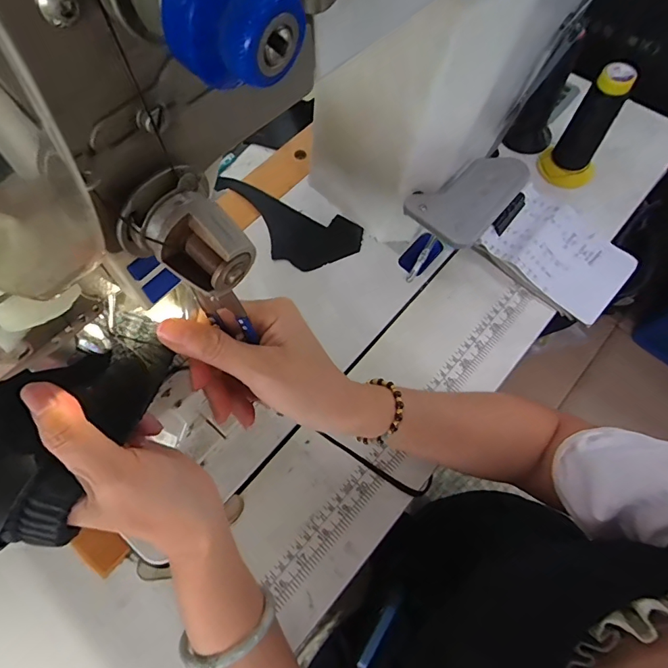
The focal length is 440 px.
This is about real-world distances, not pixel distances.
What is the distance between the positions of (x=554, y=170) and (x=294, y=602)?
21.37 inches

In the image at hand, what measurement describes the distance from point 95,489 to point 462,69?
0.315 metres

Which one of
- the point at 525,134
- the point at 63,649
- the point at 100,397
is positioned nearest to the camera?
the point at 100,397

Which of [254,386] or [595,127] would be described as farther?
[595,127]

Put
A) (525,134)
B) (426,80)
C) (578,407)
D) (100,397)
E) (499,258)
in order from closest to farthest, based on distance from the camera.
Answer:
(100,397) → (426,80) → (499,258) → (525,134) → (578,407)

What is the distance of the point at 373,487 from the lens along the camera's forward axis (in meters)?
0.388

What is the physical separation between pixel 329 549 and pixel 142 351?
0.796ft

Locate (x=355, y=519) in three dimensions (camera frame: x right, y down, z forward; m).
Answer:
(0.018, 0.159, 0.380)

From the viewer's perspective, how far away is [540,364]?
4.567 ft

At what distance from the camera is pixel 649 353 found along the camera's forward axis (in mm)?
1559

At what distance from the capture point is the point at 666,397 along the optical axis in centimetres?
143.6

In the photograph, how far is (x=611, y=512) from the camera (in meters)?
0.278

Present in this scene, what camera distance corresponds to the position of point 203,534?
23.6 centimetres

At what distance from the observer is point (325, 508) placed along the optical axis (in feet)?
1.266

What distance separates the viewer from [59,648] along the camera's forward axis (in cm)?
35.6

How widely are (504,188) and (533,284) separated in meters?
0.118

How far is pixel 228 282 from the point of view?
0.116m

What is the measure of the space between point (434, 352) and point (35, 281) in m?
0.389

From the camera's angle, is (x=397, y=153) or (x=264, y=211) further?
(x=264, y=211)

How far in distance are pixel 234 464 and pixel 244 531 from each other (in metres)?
0.058

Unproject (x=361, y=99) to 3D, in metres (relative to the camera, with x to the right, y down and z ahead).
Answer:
(0.021, -0.180, 0.341)

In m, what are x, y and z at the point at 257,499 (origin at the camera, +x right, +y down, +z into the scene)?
(-0.067, 0.145, 0.387)
